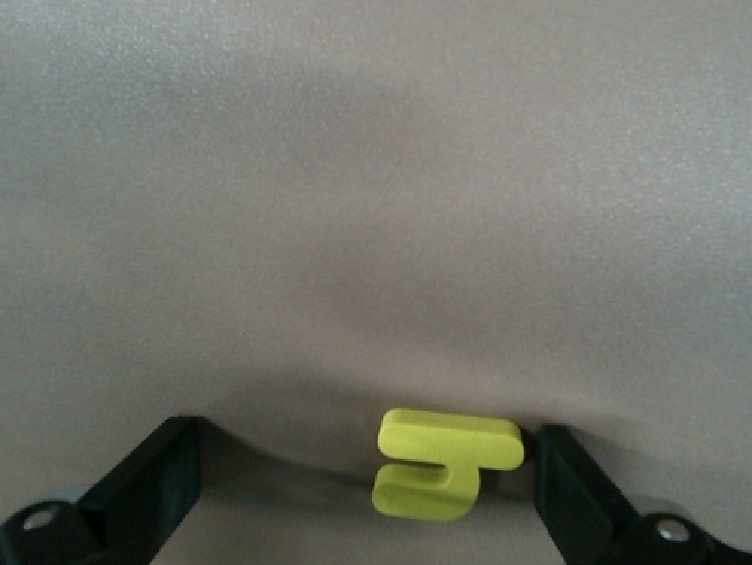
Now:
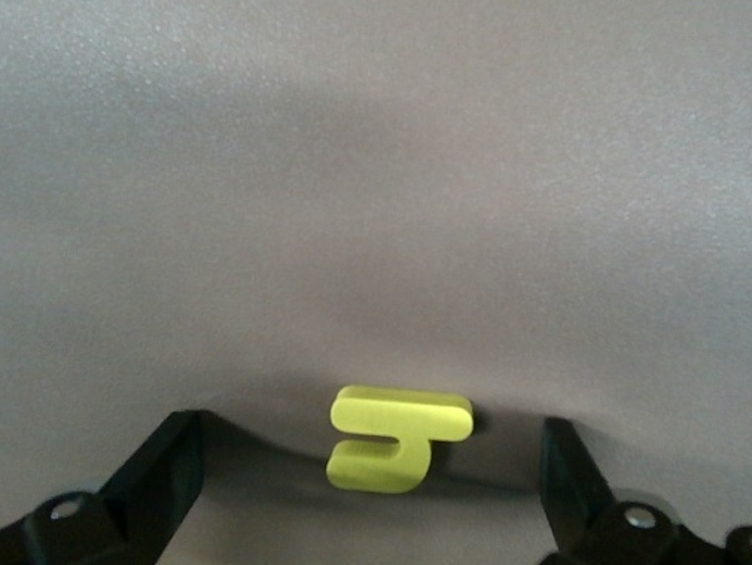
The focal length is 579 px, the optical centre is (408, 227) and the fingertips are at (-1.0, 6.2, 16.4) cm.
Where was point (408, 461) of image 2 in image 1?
[457, 489]
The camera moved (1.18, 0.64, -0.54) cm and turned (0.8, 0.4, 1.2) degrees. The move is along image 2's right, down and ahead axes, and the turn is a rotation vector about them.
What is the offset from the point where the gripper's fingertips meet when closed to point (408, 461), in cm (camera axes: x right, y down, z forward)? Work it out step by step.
In image 1: (457, 489)
Lens distortion: small
Corrected for the turn = (457, 489) rotated by (-0.8, -0.4, -1.2) degrees = (459, 498)
Parallax in x = 459 - 408 = 51 px
Pixels from centre = 459 - 408 = 51 px
Depth = (focal length · move right - pixels from centre · move ahead) / parallax = (579 · 1.18 - 51 · (-0.54)) / 51 = (683.22 - (-27.54)) / 51 = 710.76 / 51 = 13.9 cm
Right of the camera = (x - centre x) · depth / focal length = (408 - 408) · 13.9 / 579 = 0.0 cm
Down from the camera = (y - centre y) · depth / focal length = (461 - 227) · 13.9 / 579 = 5.6 cm
From the fingertips = (right, down, depth) - fingertips = (0.0, 5.6, 13.9) - (-1.0, 6.2, 16.4) = (1.0, -0.6, -2.5) cm
Between the fingers? yes
